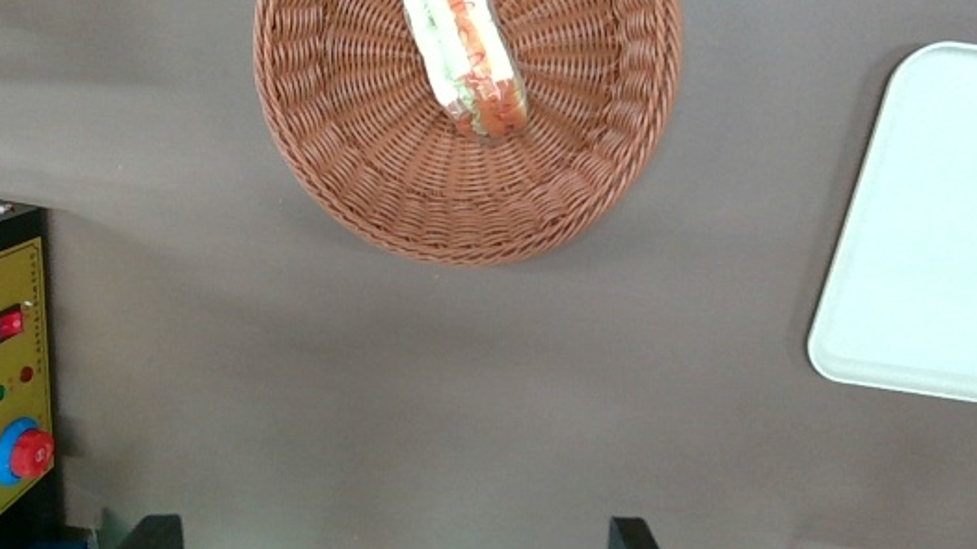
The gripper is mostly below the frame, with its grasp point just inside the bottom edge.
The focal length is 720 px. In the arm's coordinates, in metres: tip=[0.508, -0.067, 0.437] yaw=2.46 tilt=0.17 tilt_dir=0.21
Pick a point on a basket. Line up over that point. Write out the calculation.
Basket: at (339, 99)
Going straight down, the gripper lands at: (494, 206)
Gap right in the image ≈ -0.120 m
Gap up in the image ≈ 0.081 m
Image right, in the arm's axes = (cos(yaw), sin(yaw)) = (cos(2.46), sin(2.46)) = (-0.777, 0.630)
Image up, in the arm's axes = (-sin(yaw), cos(yaw)) = (-0.630, -0.777)
Move = gap right * image right + gap up * image up = -0.120 * (-0.777, 0.630) + 0.081 * (-0.630, -0.777) = (0.042, -0.139) m
Goal = tip + move = (0.508, -0.067) + (0.042, -0.139) = (0.550, -0.206) m
Length of the move = sqrt(0.042^2 + (-0.139)^2) = 0.145 m
Lined up already (within 0.02 m)? 0.145 >= 0.02, so no
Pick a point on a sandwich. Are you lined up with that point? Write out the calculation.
Sandwich: at (460, 26)
Going straight down, the gripper lands at: (494, 206)
Gap right in the image ≈ -0.017 m
Gap up in the image ≈ 0.126 m
Image right, in the arm's axes = (cos(yaw), sin(yaw)) = (cos(2.46), sin(2.46)) = (-0.777, 0.630)
Image up, in the arm's axes = (-sin(yaw), cos(yaw)) = (-0.630, -0.777)
Move = gap right * image right + gap up * image up = -0.017 * (-0.777, 0.630) + 0.126 * (-0.630, -0.777) = (-0.066, -0.109) m
Goal = tip + move = (0.508, -0.067) + (-0.066, -0.109) = (0.442, -0.176) m
Length of the move = sqrt((-0.066)^2 + (-0.109)^2) = 0.127 m
Lined up (within 0.02 m)? 0.127 >= 0.02, so no
